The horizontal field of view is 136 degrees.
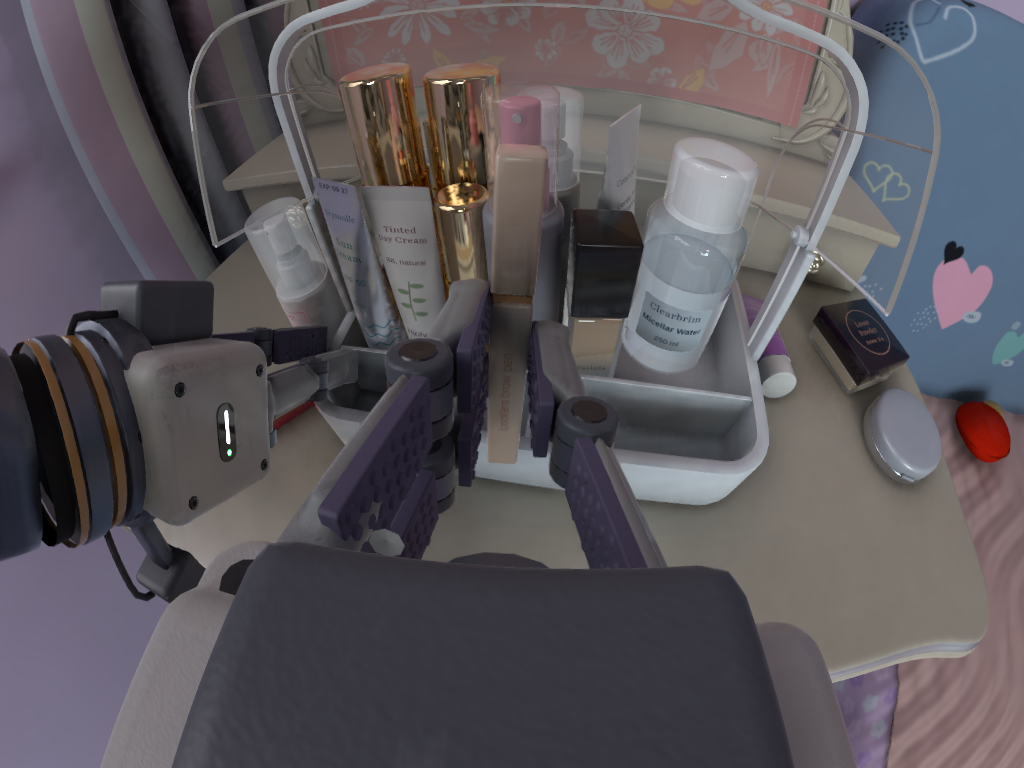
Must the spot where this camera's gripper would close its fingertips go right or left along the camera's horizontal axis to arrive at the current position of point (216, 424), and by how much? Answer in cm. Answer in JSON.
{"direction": "left", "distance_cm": 8.8}

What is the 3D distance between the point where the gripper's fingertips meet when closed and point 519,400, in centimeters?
2.7

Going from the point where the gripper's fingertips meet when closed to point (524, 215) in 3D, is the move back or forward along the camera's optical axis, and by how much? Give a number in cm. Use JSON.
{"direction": "back", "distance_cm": 2.6}

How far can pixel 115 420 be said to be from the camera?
80mm

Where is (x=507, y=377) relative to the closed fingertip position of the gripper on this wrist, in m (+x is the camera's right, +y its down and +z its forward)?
(0.000, 0.003, 0.016)

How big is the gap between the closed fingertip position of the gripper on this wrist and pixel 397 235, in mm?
100

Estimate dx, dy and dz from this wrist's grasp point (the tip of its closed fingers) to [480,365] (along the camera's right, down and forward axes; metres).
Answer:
(-0.007, 0.000, -0.021)

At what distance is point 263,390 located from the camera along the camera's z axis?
0.430 ft

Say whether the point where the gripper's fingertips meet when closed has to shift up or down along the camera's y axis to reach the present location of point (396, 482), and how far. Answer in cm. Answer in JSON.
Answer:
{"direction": "down", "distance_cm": 2.3}

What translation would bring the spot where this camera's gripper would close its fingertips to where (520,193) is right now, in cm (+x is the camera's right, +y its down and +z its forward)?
(0.4, -4.3, -3.1)

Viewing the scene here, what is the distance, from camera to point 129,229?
1.151ft

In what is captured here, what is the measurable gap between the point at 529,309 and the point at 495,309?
0.010m

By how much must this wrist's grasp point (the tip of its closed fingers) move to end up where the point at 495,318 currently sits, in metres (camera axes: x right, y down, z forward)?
(-0.004, -0.015, -0.002)

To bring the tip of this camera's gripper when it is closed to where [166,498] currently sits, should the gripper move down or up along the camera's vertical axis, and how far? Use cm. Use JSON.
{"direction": "down", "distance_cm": 3.7}

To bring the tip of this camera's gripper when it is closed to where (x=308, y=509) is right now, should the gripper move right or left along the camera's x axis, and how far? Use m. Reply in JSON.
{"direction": "left", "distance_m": 0.028}

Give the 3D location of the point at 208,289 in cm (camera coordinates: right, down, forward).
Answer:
(-10.8, -3.4, 12.4)

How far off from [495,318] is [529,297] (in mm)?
13

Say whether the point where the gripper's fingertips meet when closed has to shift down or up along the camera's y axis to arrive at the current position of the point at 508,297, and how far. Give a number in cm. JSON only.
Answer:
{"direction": "up", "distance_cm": 2.1}

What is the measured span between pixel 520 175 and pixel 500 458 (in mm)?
120

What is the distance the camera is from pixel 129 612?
0.454m
